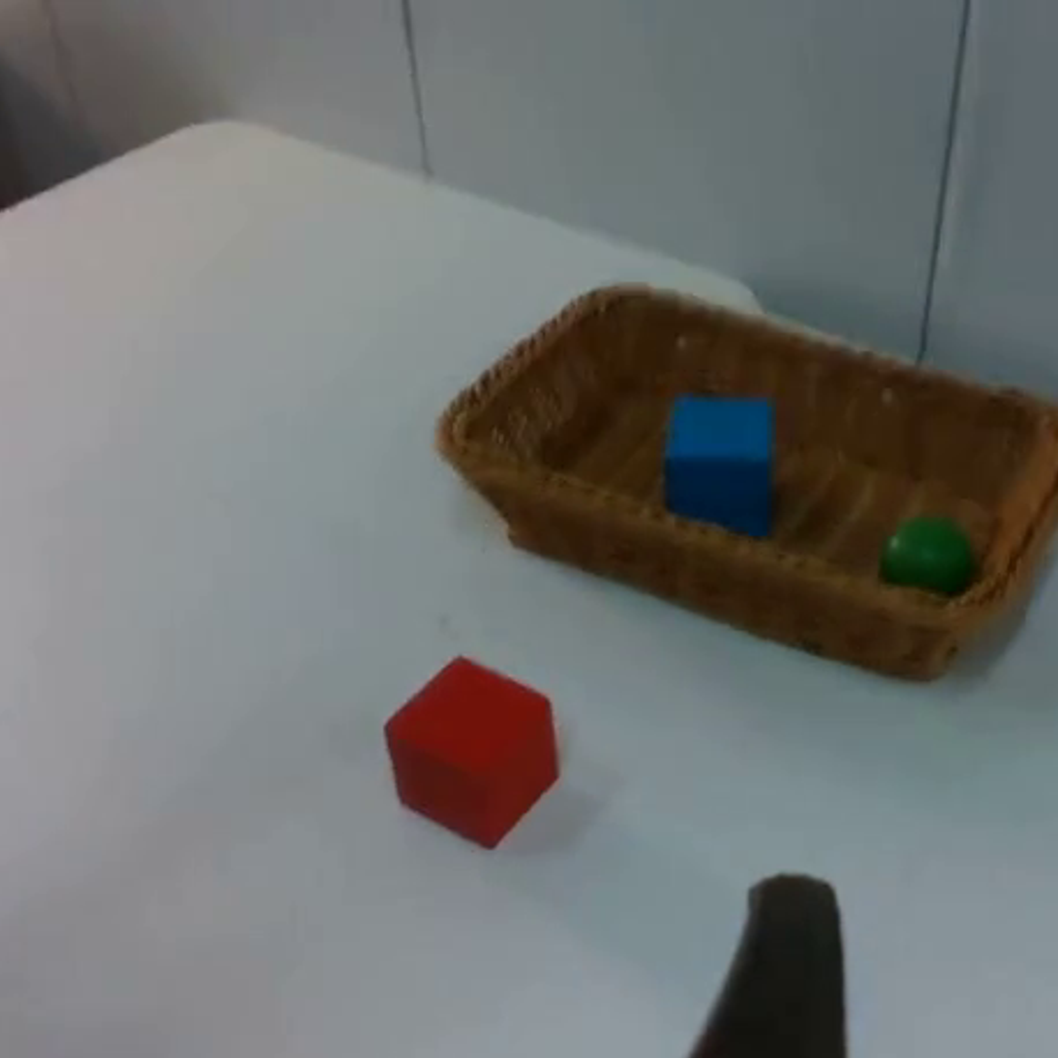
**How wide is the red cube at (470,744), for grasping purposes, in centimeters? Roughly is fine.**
7 centimeters.

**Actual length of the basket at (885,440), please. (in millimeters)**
302 millimeters.

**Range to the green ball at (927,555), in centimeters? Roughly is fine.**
65 centimeters.

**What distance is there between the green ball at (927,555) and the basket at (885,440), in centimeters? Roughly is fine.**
13 centimeters.

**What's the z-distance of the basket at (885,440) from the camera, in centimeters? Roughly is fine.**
76 centimeters.

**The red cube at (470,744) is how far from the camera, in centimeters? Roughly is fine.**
56 centimeters.

